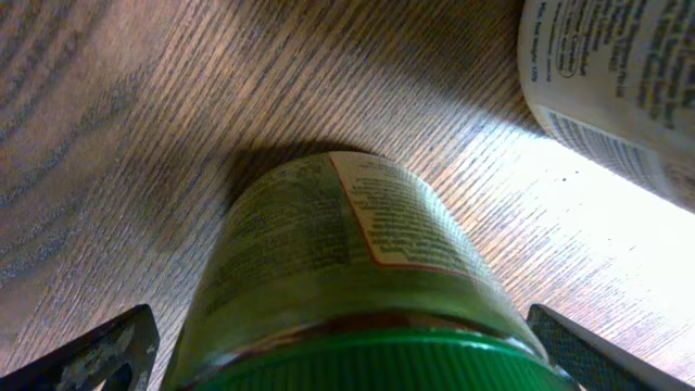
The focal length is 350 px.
Q: Compare the depth of the point at (530, 266) and the point at (216, 310). Which is farther?
A: point at (530, 266)
Q: Depth to the point at (538, 267), please. Report lengths in inches.
A: 4.8
Q: is the point at (505, 241) nearer to camera compared to the point at (573, 20)
Write 1 for yes and 0 for no.
A: 0
Q: What distance separates the point at (505, 241) from the point at (37, 364) (inches)?
A: 4.7
Q: what is distance of the point at (37, 364) to the camera
Report lengths in inches.
A: 2.5
